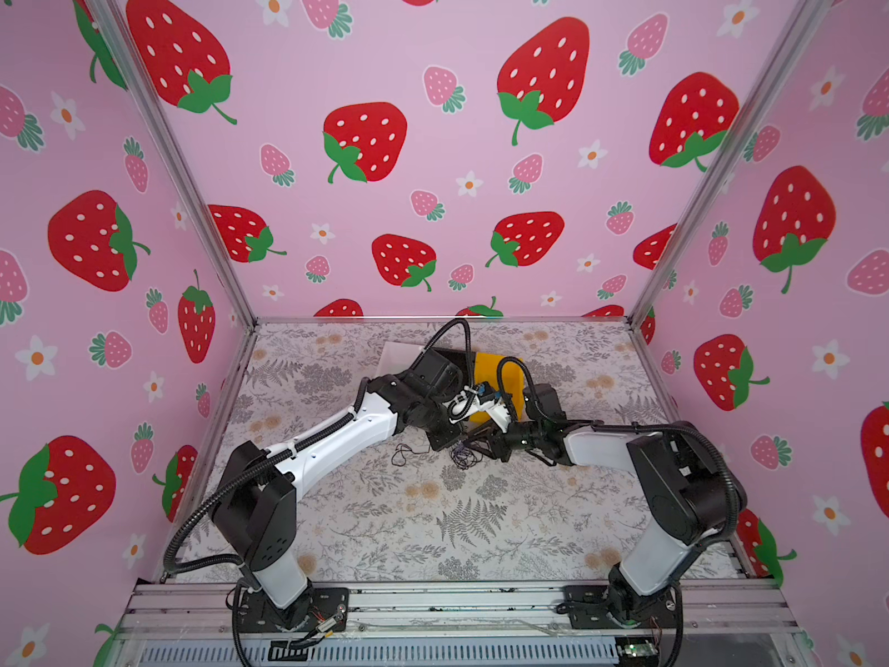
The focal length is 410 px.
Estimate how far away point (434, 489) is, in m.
0.905
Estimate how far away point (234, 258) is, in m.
1.098
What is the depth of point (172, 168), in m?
0.874
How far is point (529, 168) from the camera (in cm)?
92.9
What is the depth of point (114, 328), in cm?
72.7
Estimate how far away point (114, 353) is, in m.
0.730
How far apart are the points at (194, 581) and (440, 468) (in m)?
0.538
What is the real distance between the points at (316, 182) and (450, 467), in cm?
73.3
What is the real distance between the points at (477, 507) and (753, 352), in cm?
66.0
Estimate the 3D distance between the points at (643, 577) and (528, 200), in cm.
81.4
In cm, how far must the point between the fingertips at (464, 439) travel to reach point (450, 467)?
8.2
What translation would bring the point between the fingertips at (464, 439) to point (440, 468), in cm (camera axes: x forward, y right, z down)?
2.9, -5.3, 7.4
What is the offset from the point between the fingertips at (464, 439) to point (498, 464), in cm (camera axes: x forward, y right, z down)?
3.7, 8.3, 6.5
